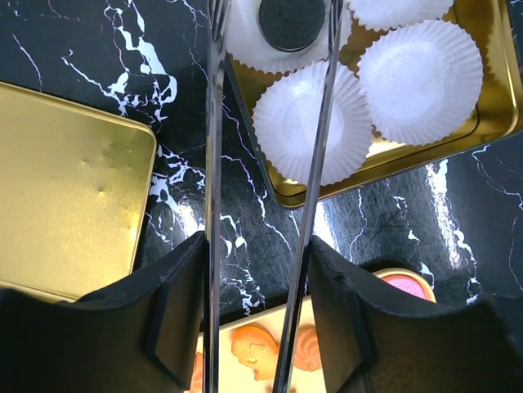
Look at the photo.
You're trying to reach the tray at (77, 161). Move left or right?
[A] right
[B] left
Answer: [B] left
Checking alignment with the black round cookie at (291, 24): does the arm go left or right?
[A] left
[B] right
Answer: [B] right
How far must the jaws travel forward to reach the level of the black round cookie at (291, 24)?
[A] 0.072m
[B] 0.154m
Answer: [B] 0.154m
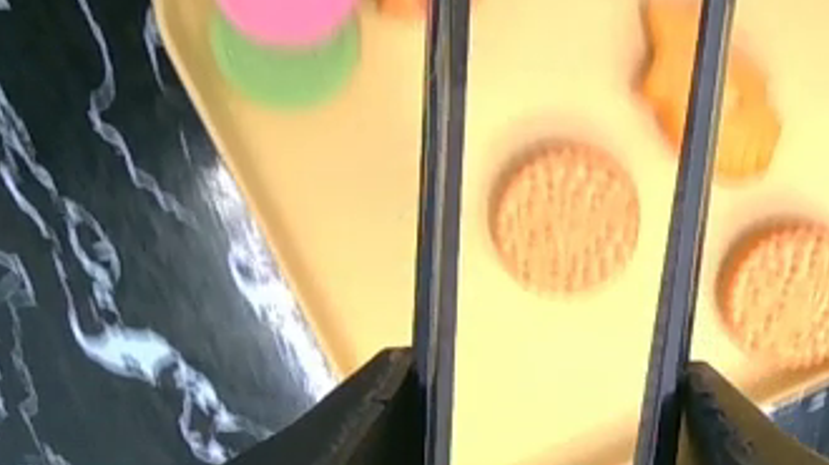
How far must the jaws travel forward to reach the level of the orange cookie at (566, 214)?
[A] 0.080m
[B] 0.130m
Answer: [B] 0.130m
